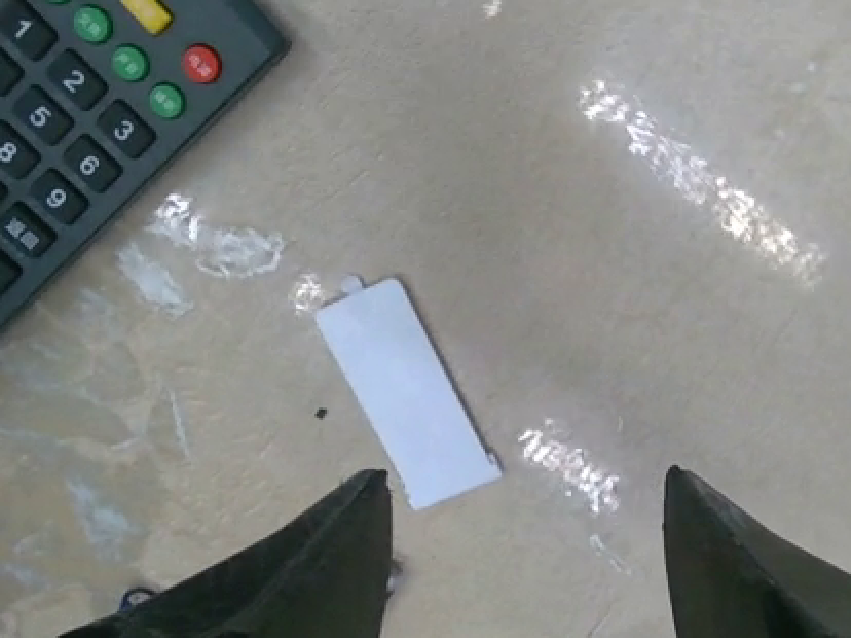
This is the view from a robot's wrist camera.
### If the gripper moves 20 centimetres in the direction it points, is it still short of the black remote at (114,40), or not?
no

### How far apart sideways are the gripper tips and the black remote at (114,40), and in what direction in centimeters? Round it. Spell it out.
nine centimetres left

